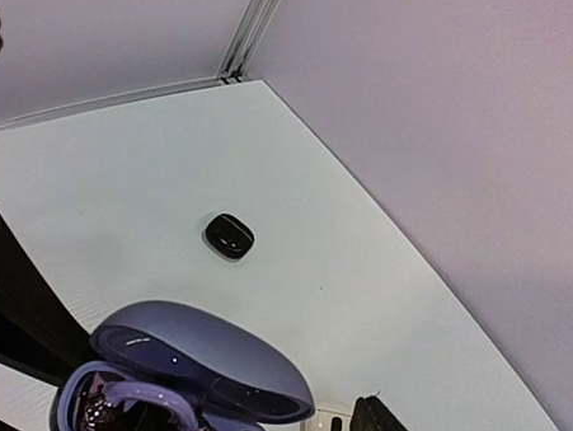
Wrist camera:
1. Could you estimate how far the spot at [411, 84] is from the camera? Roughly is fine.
57 cm
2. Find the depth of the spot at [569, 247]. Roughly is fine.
49 cm
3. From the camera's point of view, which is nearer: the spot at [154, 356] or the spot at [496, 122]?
the spot at [154, 356]
